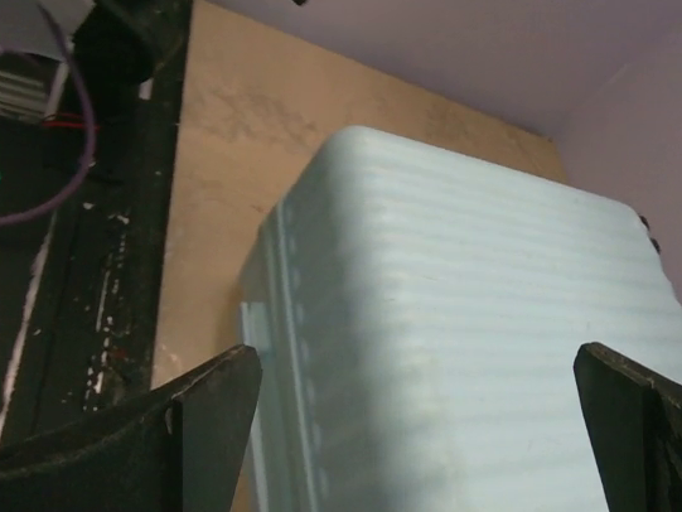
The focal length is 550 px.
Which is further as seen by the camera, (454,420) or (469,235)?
(469,235)

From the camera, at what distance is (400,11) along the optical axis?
0.857m

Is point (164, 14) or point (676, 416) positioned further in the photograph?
point (164, 14)

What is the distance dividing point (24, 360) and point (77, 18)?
0.977 feet

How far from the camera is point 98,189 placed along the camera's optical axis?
0.580 meters

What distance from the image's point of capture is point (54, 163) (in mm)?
568

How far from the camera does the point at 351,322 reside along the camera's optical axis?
354 millimetres

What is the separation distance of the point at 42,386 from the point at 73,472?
0.445 m

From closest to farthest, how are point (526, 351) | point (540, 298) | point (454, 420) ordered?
1. point (454, 420)
2. point (526, 351)
3. point (540, 298)

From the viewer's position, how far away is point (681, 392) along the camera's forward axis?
94 millimetres

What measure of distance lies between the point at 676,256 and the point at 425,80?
20.28 inches

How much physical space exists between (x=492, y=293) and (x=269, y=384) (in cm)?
18.7

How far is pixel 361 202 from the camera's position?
387 mm

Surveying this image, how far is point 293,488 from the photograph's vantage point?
38.8cm

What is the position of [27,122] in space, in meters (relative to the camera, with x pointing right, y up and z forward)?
(-0.300, 0.128, 0.583)

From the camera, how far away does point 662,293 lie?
20.15 inches

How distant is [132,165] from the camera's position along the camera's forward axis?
61.3 cm

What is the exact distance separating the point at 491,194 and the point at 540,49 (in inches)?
23.48

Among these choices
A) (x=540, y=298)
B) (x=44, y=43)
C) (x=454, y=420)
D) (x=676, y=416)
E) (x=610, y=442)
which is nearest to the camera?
(x=676, y=416)

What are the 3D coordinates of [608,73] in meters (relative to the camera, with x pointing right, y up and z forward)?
(0.496, 0.341, 0.963)

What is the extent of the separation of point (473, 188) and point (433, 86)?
1.922ft

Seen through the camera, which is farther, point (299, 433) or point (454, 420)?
point (299, 433)

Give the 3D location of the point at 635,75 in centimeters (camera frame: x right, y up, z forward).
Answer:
(53.2, 32.9, 92.8)
